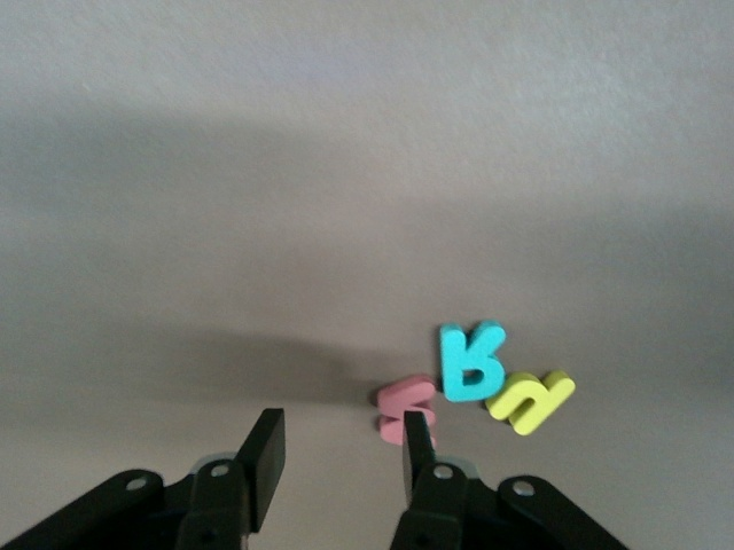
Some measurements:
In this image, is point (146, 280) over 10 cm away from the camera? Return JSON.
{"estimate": true}

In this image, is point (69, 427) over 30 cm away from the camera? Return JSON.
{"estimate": false}

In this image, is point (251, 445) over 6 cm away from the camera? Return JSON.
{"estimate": true}

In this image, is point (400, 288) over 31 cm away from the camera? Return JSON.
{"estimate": false}

